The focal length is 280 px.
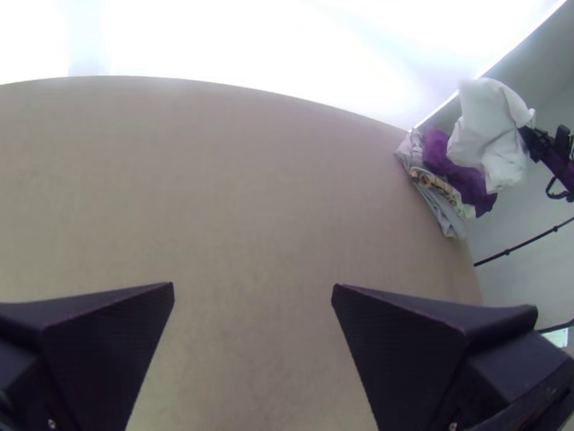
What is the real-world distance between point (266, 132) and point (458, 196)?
527mm

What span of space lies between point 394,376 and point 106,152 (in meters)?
0.374

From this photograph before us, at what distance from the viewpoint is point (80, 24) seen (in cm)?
35.6

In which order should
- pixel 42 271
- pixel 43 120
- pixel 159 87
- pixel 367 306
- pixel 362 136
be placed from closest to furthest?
pixel 367 306
pixel 42 271
pixel 43 120
pixel 159 87
pixel 362 136

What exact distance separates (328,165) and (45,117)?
48.6cm

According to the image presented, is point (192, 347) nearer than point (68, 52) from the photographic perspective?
Yes

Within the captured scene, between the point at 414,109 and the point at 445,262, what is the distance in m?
0.724

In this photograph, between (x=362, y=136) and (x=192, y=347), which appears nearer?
(x=192, y=347)

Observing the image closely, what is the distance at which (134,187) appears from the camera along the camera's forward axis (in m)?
0.300

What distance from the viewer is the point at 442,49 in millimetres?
720

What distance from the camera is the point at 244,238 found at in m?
0.353

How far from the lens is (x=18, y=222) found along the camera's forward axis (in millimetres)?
201

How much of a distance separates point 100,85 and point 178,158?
0.197m

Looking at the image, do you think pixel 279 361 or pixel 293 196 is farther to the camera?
pixel 293 196

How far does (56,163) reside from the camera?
9.91 inches

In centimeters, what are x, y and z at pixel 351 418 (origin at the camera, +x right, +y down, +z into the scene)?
(10.7, 29.8, 32.0)

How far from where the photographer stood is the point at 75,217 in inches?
9.70

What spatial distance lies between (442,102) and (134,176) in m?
1.227

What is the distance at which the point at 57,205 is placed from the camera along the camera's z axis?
0.780 feet

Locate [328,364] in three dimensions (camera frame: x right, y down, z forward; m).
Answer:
(0.064, 0.205, 0.340)

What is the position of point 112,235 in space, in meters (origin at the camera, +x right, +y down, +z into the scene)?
(-0.195, 0.022, 0.265)

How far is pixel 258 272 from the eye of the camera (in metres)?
0.343

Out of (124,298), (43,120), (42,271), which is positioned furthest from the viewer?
(43,120)
